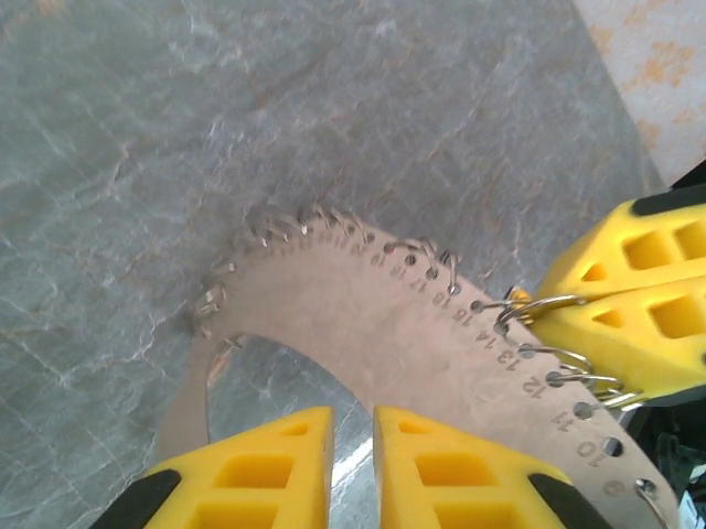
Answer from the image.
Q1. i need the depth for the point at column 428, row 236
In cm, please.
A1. Approximately 28.1 centimetres.

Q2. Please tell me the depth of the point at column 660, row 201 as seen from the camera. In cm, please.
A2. Approximately 11.9 centimetres.

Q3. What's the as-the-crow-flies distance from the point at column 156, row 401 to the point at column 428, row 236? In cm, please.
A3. Approximately 18.3 centimetres.

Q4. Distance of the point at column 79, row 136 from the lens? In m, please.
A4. Approximately 0.183 metres.

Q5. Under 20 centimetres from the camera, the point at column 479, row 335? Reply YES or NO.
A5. YES.

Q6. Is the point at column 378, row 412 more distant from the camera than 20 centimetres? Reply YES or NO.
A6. NO.

